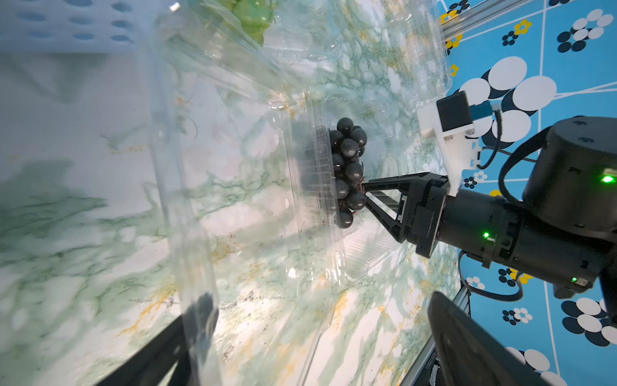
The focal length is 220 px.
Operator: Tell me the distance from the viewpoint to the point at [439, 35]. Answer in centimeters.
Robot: 61.3
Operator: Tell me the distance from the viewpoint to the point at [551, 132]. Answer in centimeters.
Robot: 15.3
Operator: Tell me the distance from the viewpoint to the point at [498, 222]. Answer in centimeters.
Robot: 18.6
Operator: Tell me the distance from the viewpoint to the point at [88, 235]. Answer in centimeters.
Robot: 12.4
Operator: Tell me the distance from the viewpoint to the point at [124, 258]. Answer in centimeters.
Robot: 13.4
